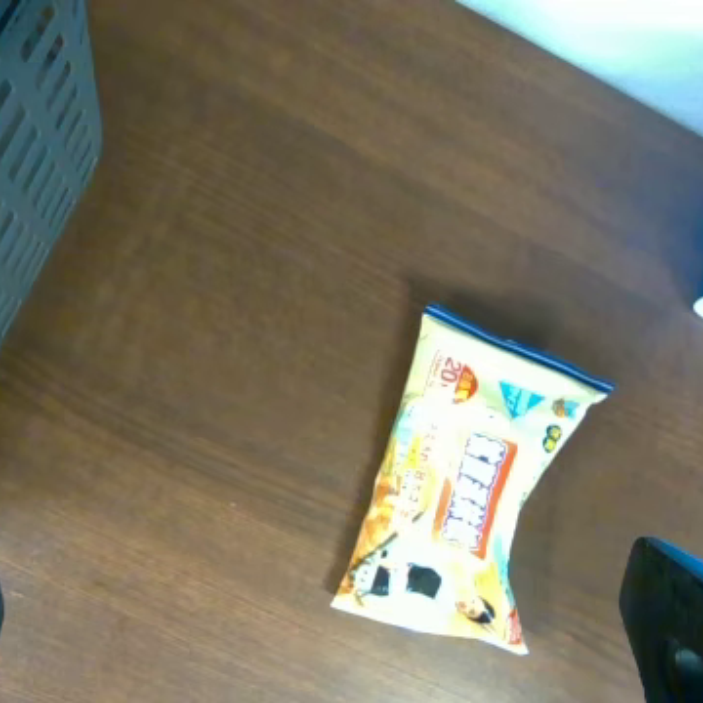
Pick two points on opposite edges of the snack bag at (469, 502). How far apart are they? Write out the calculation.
Real size ≈ 20.3 cm
Endpoints: (429, 631), (519, 346)
Size in the image = √((519 - 429)² + (631 - 346)²) = 299 px
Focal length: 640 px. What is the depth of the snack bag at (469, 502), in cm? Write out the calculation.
Depth = focal length × real size / size in the image = 640 × 20.3 / 299 = 43.5 cm
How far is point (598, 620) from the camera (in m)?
0.47
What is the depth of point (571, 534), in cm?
47.8
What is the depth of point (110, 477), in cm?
43.9
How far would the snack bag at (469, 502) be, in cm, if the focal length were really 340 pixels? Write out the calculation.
Depth = focal length × real size / size in the image = 340 × 20.3 / 299 = 23.1 cm
